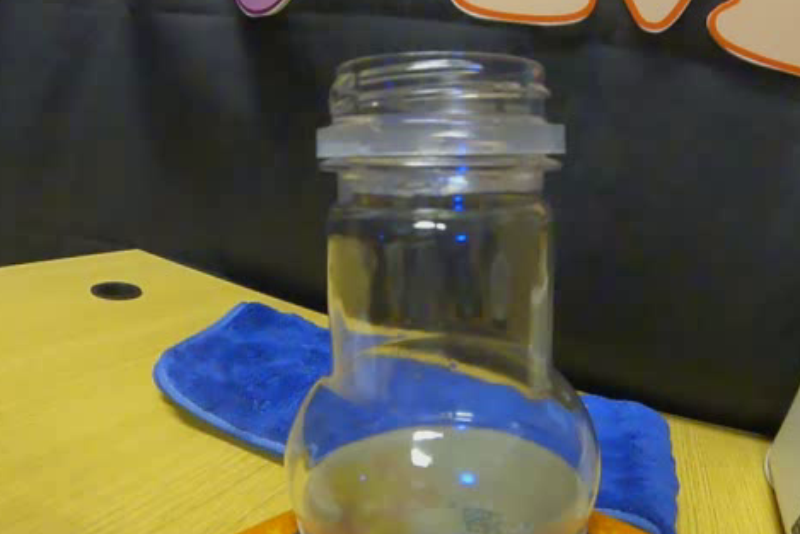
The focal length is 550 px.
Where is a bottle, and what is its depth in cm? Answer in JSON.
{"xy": [440, 447], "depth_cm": 9.0}
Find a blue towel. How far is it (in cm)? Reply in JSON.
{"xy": [243, 367], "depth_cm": 37.2}
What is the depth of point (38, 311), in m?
0.44
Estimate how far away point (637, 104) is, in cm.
41.4
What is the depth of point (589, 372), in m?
0.48
